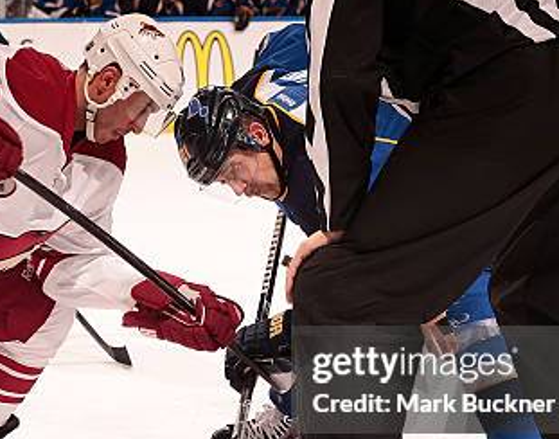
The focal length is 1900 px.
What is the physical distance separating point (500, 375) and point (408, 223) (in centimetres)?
87

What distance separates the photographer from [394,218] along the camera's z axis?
9.15 ft

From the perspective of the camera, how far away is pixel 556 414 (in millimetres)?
3129

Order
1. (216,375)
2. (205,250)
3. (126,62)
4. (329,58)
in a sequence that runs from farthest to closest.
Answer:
(205,250), (216,375), (126,62), (329,58)

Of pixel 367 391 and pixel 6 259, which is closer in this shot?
pixel 367 391

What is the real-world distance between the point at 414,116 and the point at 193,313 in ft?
2.33

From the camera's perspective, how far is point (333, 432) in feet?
9.29

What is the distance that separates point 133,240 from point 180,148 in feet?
12.3

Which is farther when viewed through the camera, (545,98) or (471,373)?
(471,373)

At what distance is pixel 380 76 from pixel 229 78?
9.04 meters

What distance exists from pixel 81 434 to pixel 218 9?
7919 mm

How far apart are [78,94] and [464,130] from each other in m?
0.87

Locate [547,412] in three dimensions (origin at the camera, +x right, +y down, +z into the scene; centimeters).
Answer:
(44, 32, 313)

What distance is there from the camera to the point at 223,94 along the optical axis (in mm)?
3534

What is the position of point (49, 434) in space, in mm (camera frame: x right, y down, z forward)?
(-527, 492, 4339)

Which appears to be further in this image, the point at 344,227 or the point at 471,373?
the point at 471,373

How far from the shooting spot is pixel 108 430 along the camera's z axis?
4381mm

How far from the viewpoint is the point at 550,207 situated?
3.00 m

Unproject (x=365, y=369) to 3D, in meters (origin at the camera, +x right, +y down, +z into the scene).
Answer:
(0.13, 0.22, 2.84)

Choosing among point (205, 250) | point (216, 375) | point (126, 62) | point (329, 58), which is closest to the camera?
point (329, 58)

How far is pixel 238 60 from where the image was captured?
39.1 ft

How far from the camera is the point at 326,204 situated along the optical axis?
281cm

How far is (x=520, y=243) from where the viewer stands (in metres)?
3.05
